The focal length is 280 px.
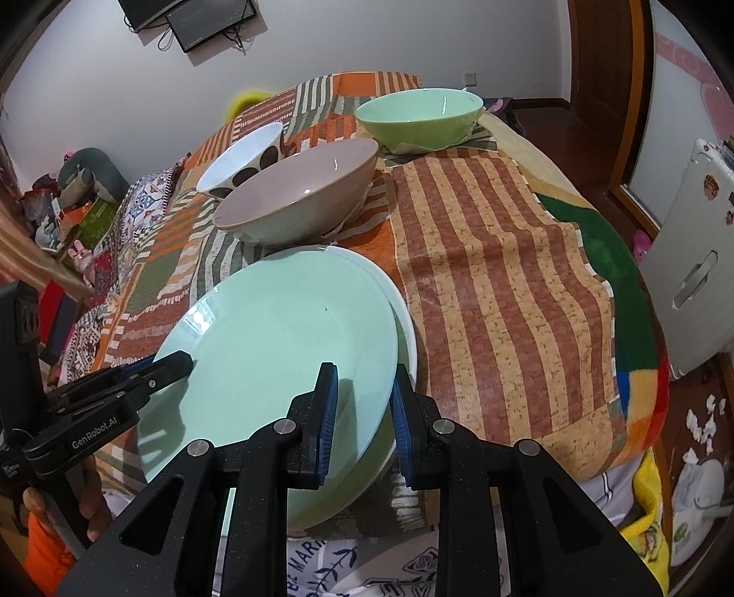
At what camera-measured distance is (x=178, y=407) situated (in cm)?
15.0

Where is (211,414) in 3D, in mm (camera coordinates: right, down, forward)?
(-88, 65, 143)

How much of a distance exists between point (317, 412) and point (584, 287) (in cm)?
16.6

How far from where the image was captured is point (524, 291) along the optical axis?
0.154 metres

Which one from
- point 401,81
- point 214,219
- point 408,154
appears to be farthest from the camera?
point 401,81

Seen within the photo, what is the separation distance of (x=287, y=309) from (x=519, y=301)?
0.145 metres

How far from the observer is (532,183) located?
0.212 meters

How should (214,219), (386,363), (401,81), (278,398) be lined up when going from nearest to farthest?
(386,363) → (278,398) → (214,219) → (401,81)

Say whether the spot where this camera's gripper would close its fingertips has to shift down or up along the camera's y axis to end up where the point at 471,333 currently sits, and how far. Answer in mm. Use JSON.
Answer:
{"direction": "up", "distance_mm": 21}

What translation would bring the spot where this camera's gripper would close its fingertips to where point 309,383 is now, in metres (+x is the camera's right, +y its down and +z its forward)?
(-0.026, 0.003, 0.009)

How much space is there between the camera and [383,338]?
0.406 feet

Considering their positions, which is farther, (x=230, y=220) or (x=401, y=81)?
(x=401, y=81)

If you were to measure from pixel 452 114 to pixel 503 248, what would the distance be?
8.78 inches

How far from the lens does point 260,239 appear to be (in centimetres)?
20.1

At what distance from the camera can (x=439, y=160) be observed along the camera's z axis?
0.242m

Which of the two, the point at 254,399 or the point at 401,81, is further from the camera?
the point at 401,81

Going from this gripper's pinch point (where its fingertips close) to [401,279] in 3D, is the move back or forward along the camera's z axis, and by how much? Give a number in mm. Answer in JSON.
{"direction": "forward", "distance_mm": 55}

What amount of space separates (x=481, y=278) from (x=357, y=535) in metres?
0.177

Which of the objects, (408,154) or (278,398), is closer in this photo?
(278,398)

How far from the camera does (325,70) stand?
1.090m

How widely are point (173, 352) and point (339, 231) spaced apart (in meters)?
0.160

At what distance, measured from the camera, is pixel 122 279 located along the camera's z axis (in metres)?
0.611

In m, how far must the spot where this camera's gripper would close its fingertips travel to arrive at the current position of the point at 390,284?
0.056

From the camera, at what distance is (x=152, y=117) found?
0.976 meters

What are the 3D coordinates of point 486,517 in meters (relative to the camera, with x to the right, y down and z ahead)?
(0.027, 0.045, 0.043)

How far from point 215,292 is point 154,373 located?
0.081m

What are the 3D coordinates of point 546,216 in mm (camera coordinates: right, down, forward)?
(147, -69, 179)
